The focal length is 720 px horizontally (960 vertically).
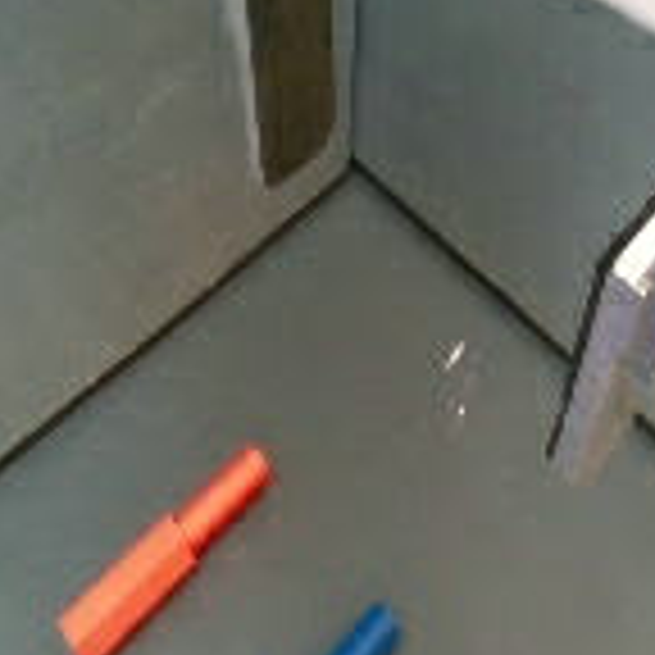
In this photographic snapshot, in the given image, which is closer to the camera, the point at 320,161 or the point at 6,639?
the point at 6,639

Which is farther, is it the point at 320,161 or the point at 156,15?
the point at 320,161

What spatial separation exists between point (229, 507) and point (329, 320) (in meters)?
0.10

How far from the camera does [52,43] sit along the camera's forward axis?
36.2cm

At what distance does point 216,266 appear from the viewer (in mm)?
401

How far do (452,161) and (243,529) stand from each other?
0.20m

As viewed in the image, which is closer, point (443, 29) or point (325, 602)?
point (325, 602)

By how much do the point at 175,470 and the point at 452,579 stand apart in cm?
13.8

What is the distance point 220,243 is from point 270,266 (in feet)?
0.10

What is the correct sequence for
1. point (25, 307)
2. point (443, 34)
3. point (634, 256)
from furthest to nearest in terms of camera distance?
point (443, 34) > point (25, 307) > point (634, 256)

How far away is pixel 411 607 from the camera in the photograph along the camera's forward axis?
0.997 ft

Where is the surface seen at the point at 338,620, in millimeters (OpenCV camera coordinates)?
(5, 96, 303)

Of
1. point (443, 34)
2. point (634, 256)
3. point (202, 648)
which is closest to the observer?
point (634, 256)

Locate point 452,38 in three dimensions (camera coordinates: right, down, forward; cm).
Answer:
(7.2, -12.2, 41.3)

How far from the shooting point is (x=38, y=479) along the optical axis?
34.9cm

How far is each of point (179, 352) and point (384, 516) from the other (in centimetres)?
13.2

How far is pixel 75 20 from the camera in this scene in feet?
1.20

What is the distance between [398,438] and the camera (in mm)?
350

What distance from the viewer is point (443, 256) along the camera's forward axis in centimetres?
41.1

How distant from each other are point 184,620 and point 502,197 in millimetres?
232

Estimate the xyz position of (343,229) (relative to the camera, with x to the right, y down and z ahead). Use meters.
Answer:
(0.010, -0.043, 0.427)

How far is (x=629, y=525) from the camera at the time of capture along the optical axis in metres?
0.32

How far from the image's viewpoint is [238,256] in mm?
408
